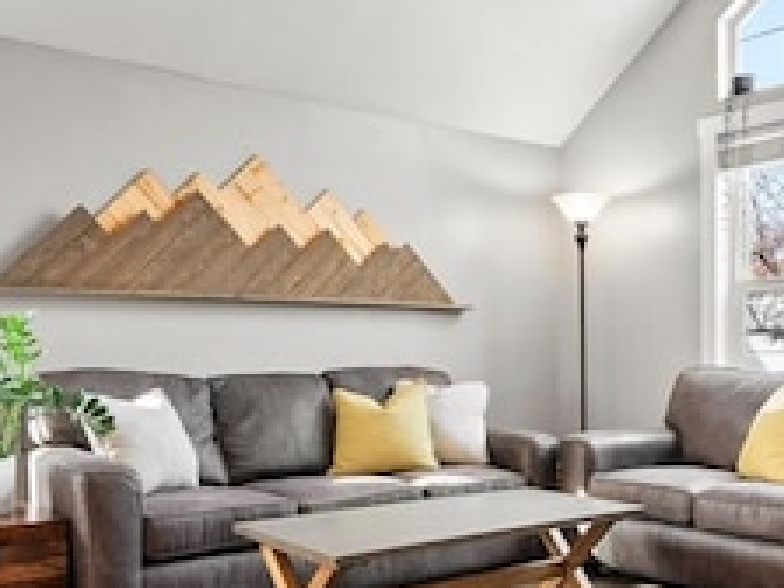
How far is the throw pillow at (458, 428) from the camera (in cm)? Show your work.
Edge pixels: (458, 381), (458, 466)
Real span ≈ 37.3 cm
Span in pixels = 466 − 381 = 85 px
Focal length ≈ 980 px
Distance = focal length × real span ÷ span in pixels = 980 × 37.3 ÷ 85 = 430.0 cm
